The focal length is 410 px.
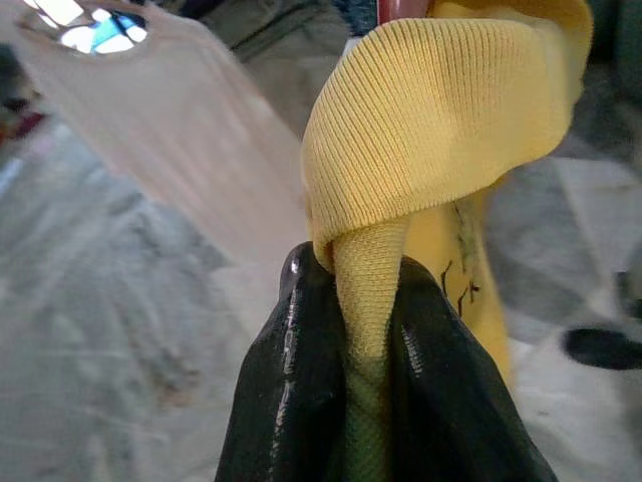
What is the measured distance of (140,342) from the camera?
3.591ft

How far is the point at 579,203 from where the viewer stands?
0.88 metres

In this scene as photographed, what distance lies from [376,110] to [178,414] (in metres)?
1.04

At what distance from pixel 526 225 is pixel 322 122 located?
946 millimetres

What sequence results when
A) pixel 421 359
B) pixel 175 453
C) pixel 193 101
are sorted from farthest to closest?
pixel 175 453
pixel 193 101
pixel 421 359

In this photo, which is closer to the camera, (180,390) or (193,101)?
(193,101)

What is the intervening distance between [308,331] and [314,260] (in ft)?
0.05

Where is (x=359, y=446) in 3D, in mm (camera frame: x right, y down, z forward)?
(5, 33, 64)

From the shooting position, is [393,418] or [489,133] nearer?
[393,418]

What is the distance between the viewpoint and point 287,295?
6.7cm

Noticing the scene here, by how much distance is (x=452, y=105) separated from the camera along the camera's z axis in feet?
0.25

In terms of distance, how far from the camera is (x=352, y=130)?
6.8 cm

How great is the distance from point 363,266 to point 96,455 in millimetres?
1184

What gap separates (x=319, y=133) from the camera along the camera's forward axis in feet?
0.23

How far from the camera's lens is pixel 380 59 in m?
0.07

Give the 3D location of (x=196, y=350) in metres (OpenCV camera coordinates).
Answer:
(-0.321, 0.277, 1.014)

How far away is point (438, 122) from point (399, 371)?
0.04 m

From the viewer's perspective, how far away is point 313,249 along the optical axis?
0.244 ft

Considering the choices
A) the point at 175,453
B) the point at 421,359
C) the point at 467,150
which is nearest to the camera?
the point at 421,359

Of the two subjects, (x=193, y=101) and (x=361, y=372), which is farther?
(x=193, y=101)

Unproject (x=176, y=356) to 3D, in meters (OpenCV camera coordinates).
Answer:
(-0.377, 0.297, 1.029)

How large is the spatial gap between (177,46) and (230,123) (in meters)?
0.12

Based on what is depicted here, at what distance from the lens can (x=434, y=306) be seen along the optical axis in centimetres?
6.6
